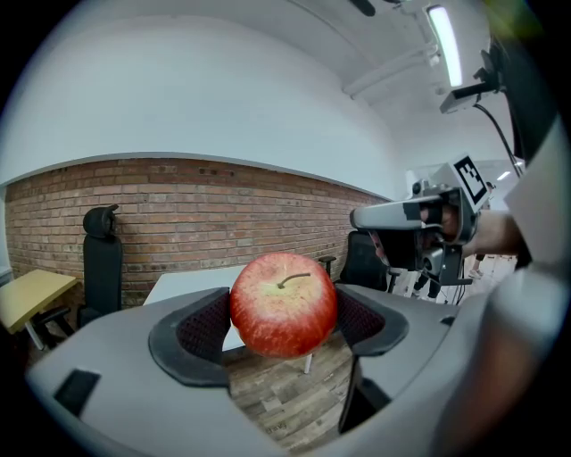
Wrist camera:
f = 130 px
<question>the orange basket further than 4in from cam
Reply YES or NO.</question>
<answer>Not found</answer>
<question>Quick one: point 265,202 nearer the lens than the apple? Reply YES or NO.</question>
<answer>NO</answer>
